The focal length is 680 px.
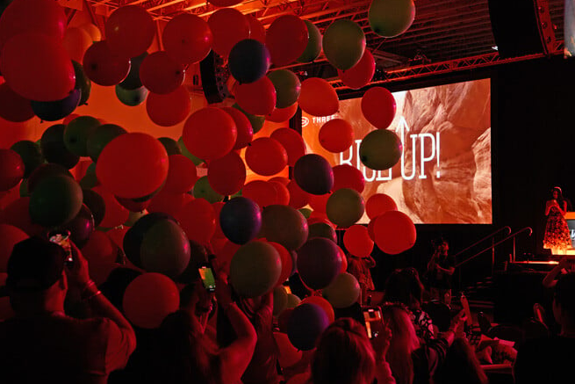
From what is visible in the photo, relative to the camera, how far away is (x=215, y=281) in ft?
9.11

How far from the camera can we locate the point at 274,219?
320 cm

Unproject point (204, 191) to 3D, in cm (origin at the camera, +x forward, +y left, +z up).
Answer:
(394, 48, 1)

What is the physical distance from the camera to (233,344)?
7.13 feet

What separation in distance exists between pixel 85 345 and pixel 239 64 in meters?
1.68

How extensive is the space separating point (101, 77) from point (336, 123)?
4.76 ft

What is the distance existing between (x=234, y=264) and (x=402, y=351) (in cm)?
78

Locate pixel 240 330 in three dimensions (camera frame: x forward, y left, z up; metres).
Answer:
(2.22, 0.15, -0.45)

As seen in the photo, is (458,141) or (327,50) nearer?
(327,50)

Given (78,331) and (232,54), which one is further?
(232,54)

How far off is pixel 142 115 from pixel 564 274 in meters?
11.1

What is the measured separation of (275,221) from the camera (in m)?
3.19

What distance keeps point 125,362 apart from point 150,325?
815 millimetres

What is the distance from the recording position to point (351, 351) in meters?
1.90

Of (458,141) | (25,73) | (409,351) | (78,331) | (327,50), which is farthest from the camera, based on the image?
(458,141)

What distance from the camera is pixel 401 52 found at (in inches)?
576

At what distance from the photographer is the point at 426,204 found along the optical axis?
517 inches

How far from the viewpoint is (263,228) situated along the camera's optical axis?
322 cm

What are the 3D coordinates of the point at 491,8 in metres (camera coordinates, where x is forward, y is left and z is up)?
(7.33, -2.23, 2.00)

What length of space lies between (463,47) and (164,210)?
40.4ft

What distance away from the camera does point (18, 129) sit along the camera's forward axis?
11.5 feet

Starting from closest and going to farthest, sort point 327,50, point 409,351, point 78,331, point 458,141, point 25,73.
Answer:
point 78,331
point 25,73
point 409,351
point 327,50
point 458,141

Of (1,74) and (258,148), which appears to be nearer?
(1,74)
